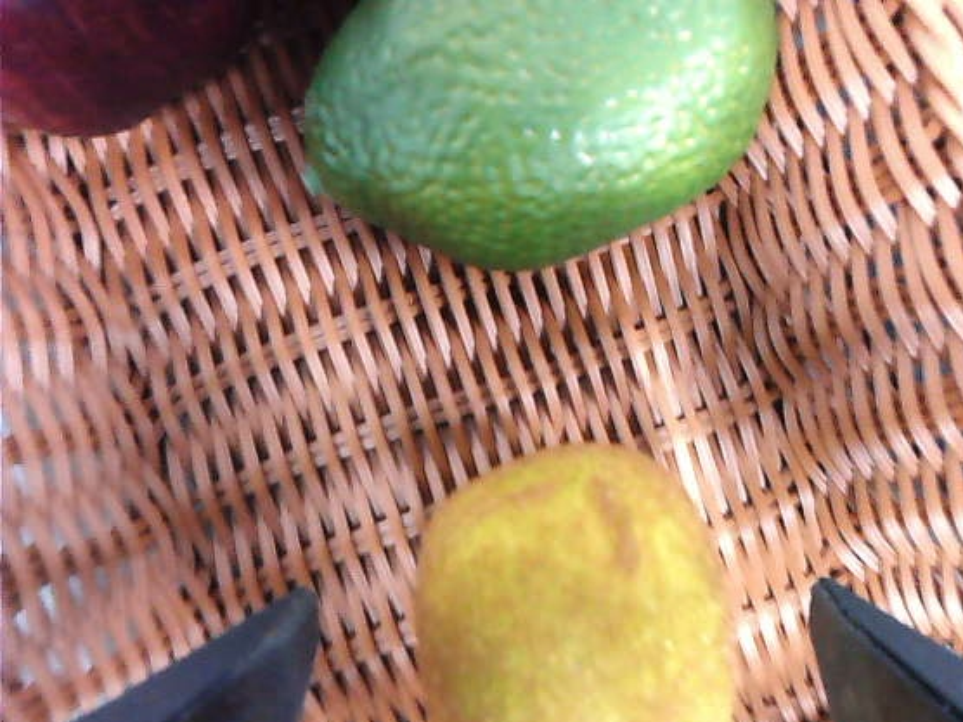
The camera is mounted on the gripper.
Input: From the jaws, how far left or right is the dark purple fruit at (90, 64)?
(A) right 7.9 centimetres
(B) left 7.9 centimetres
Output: (B) left 7.9 centimetres
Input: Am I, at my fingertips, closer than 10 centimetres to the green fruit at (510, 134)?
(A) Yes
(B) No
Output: (A) Yes
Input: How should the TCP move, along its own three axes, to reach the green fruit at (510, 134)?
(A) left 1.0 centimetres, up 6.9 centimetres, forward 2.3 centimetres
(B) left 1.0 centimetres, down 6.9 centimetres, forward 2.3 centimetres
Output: (A) left 1.0 centimetres, up 6.9 centimetres, forward 2.3 centimetres
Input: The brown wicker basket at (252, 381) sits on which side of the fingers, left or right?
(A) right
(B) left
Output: (B) left
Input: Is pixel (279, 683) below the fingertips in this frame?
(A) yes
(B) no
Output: (A) yes
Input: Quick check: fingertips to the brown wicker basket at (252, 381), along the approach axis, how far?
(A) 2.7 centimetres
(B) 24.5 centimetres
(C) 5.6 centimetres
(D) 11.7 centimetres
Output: (C) 5.6 centimetres
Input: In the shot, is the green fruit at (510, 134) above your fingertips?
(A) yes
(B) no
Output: (A) yes
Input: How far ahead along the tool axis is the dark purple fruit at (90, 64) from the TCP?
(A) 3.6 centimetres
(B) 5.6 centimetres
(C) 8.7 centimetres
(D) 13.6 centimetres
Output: (A) 3.6 centimetres
